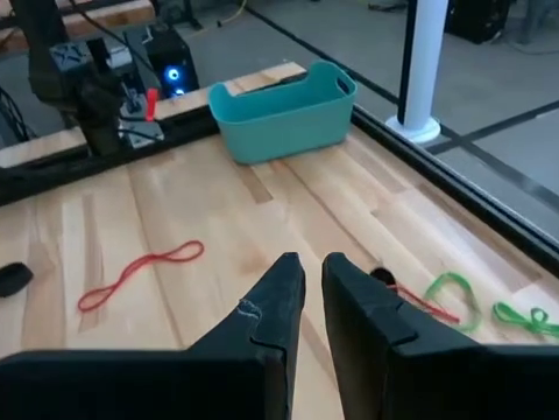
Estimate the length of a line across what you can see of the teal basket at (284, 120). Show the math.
Actual size ~ 18.8 cm
Edge pixels: (219, 127), (354, 98)
Size in the image = sqrt((354 - 219)**2 + (127 - 98)**2) = 138 px
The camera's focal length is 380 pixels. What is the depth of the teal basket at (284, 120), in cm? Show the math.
Distance = focal length * actual size / size in the image = 380 * 18.8 / 138 = 51.8 cm
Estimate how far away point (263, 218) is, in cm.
46.8
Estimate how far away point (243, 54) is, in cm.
315.0
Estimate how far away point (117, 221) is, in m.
0.495
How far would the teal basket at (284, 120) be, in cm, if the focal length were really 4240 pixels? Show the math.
Distance = focal length * actual size / size in the image = 4240 * 18.8 / 138 = 577.6 cm
